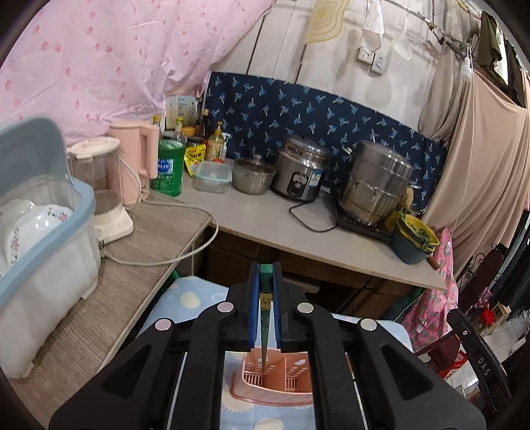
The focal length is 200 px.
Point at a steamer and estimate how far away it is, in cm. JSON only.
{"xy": [378, 182], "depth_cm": 69.1}
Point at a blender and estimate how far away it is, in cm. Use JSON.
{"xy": [106, 198], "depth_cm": 42.2}
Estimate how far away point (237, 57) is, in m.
0.92
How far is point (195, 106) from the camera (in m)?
0.96
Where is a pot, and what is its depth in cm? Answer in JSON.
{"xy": [253, 175], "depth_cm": 80.6}
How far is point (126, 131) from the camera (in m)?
0.41
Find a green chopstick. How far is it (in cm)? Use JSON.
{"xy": [265, 314], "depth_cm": 12.3}
